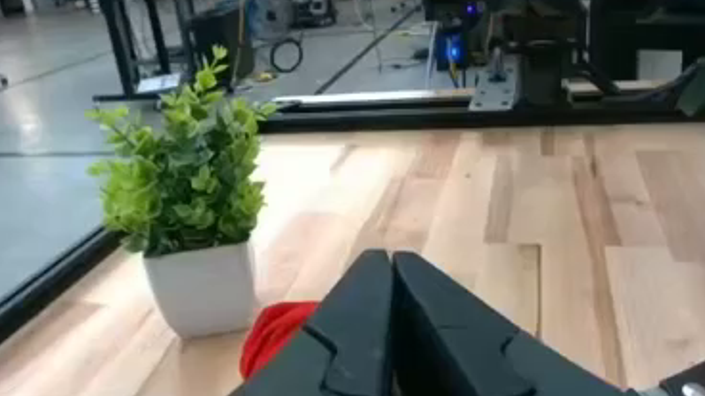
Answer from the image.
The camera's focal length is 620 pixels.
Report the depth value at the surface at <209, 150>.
360 mm.
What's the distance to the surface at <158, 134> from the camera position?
361 mm.
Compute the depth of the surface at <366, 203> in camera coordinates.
537 mm.
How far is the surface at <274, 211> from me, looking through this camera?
549 mm.
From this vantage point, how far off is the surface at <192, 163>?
359 mm.
